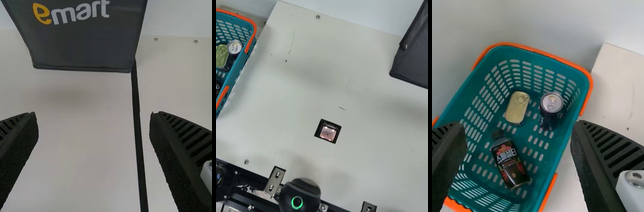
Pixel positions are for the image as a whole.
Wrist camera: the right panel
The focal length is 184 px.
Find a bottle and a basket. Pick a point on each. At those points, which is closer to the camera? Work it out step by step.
Bottle: pixel (509, 162), depth ≈ 46.7 cm
Basket: pixel (452, 105), depth ≈ 39.0 cm
Depths: 39.0 < 46.7
Closer to the camera: basket
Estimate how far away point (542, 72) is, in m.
0.511
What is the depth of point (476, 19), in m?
0.536
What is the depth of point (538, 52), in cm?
46.3
